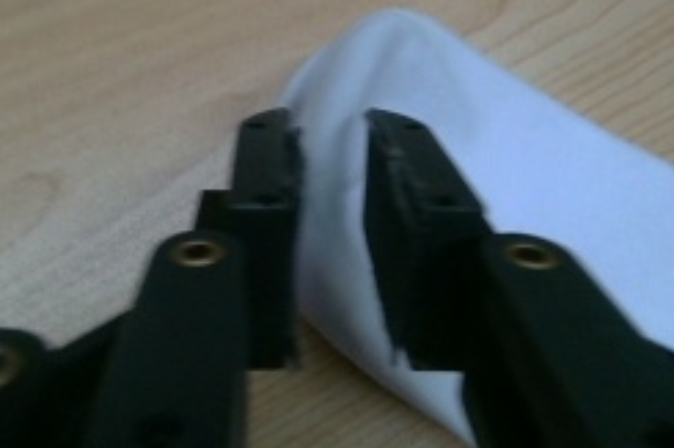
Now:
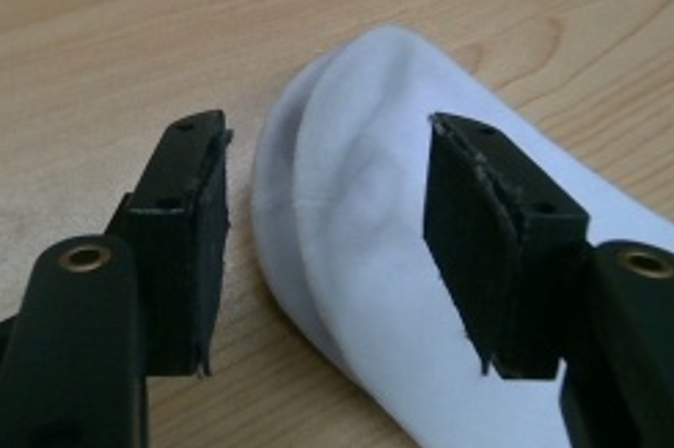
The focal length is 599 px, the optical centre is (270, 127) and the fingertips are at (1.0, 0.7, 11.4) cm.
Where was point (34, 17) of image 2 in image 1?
out of view
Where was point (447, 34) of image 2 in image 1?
out of view
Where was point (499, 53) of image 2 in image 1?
out of view
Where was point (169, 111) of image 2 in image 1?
[192, 72]
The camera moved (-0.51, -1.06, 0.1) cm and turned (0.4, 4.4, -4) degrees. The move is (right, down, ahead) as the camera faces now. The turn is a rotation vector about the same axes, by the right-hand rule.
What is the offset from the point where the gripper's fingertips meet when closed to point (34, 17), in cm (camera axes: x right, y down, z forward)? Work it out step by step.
In image 1: out of view, so can't triangulate
Depth ≈ 15.7 cm
Right of the camera = (x - centre x) * depth / focal length = (34 - 270) * 15.7 / 599 = -6.2 cm
Down from the camera = (y - centre y) * depth / focal length = (17 - 127) * 15.7 / 599 = -2.9 cm
Offset = (right, down, depth) - fingertips = (-6.2, -2.9, 15.7) - (1.0, 0.7, 11.4) = (-7.2, -3.6, 4.3) cm
Between the fingers? no
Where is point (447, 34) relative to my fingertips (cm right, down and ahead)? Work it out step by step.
In image 1: out of view, so can't triangulate
Depth ≈ 18.0 cm
Right of the camera = (x - centre x) * depth / focal length = (447 - 270) * 18.0 / 599 = 5.3 cm
Down from the camera = (y - centre y) * depth / focal length = (34 - 127) * 18.0 / 599 = -2.8 cm
Offset = (right, down, depth) - fingertips = (5.3, -2.8, 18.0) - (1.0, 0.7, 11.4) = (4.3, -3.5, 6.6) cm
Between the fingers? no
